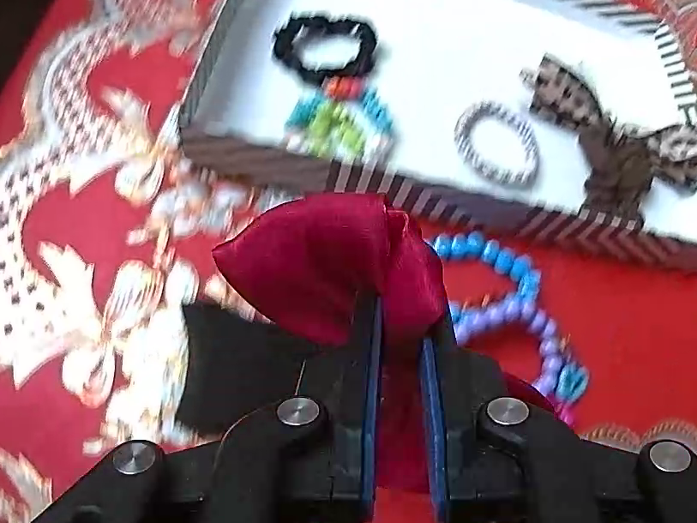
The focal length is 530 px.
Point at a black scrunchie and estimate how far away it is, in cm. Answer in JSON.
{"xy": [300, 28], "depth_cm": 31.5}
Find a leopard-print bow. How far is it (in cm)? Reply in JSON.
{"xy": [628, 160], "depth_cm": 31.9}
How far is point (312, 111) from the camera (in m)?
0.287
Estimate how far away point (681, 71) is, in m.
0.366
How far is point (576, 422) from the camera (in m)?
0.233
